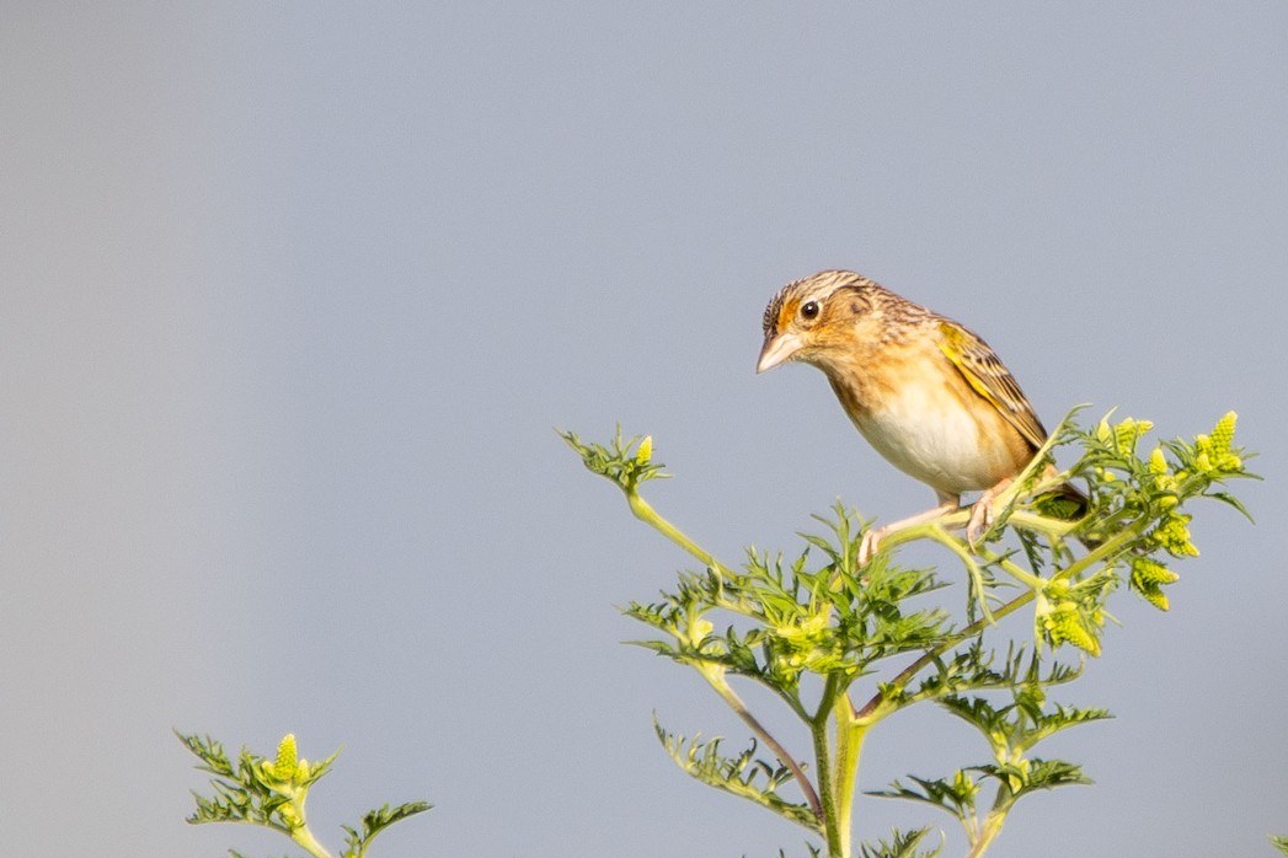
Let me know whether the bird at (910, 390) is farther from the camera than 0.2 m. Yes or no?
Yes
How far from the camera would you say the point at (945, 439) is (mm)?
548 mm
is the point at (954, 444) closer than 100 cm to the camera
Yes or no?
Yes
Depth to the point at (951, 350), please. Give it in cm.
57.7 cm
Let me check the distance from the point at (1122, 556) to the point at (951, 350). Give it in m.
0.183 m
